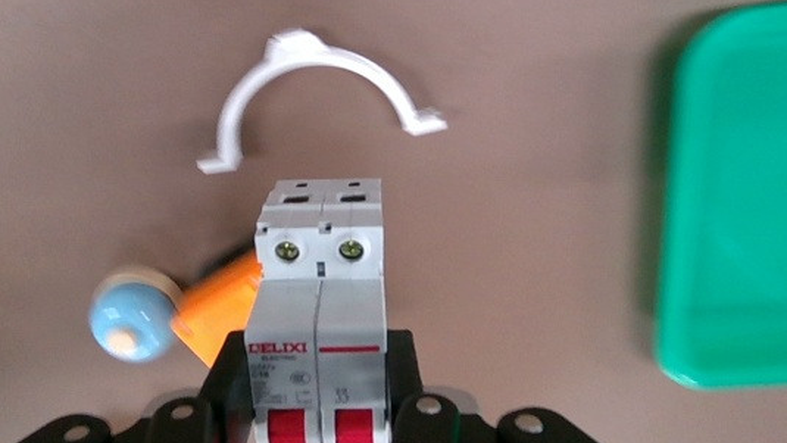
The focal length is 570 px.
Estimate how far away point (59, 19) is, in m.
0.341
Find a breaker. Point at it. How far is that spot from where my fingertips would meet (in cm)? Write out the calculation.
Where the fingertips would meet: at (319, 359), depth ≈ 16.4 cm
Breaker: at (315, 333), depth ≈ 14.2 cm
Ahead = object depth − fingertip depth = 14.2 − 16.4 = -2.2 cm
Right of the fingertips ≈ 0.1 cm
Down from the fingertips ≈ -1.5 cm
Total distance = √(ahead² + right² + down²) = √((-2.2)² + 0.1² + (-1.5)²) = 2.7 cm
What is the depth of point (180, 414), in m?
0.114
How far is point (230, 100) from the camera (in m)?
0.337
